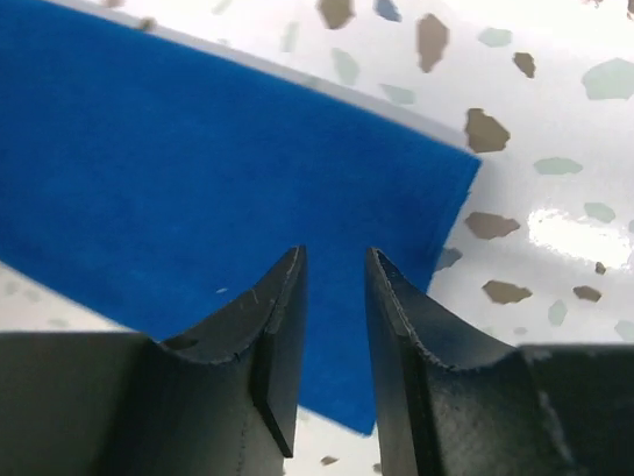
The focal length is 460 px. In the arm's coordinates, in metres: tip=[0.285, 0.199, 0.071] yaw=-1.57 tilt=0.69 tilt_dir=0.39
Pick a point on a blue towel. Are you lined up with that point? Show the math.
Blue towel: at (139, 170)
Going straight down, the gripper lands at: (368, 221)
Offset right in the image ≈ -0.112 m
Offset up in the image ≈ 0.016 m
Image right, in the arm's axes = (cos(yaw), sin(yaw)) = (cos(-1.57), sin(-1.57)) = (0.001, -1.000)
Image up, in the arm's axes = (-sin(yaw), cos(yaw)) = (1.000, 0.001)
Move = offset right × image right + offset up × image up = -0.112 × (0.001, -1.000) + 0.016 × (1.000, 0.001) = (0.016, 0.112) m
New position = tip + move = (0.285, 0.199) + (0.016, 0.112) = (0.301, 0.311) m
Length of the move = √(0.016² + 0.112²) = 0.113 m
Lined up (within 0.02 m)? 0.113 ≥ 0.02, so no
